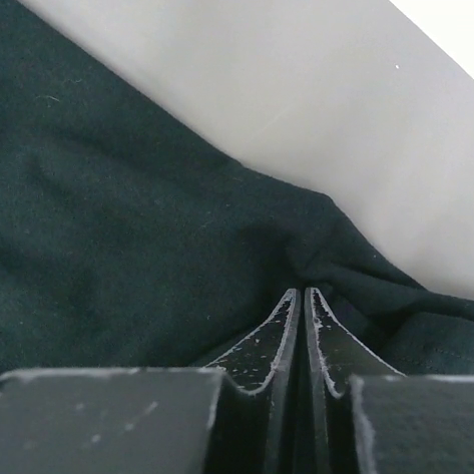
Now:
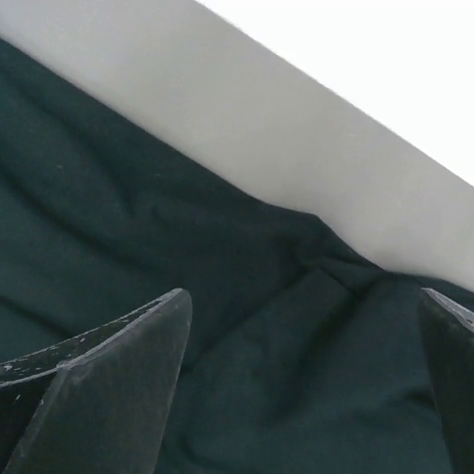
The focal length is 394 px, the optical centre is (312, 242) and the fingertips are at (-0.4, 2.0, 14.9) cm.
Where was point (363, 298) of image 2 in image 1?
[392, 331]
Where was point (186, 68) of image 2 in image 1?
out of view
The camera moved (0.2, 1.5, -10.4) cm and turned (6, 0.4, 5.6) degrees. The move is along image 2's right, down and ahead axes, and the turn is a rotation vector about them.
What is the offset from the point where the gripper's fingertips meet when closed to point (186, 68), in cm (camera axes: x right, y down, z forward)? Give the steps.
Match in image 1: out of view, so can't triangulate
Depth ≈ 24.8 cm
Right of the camera ≈ -8.0 cm
Down from the camera ≈ -11.1 cm
From the fingertips = (right, down, depth) − fingertips = (-8.0, -11.1, 24.8) − (-0.4, 2.0, 14.9) = (-7.6, -13.1, 9.9) cm
Is that point where the fingertips would close? no
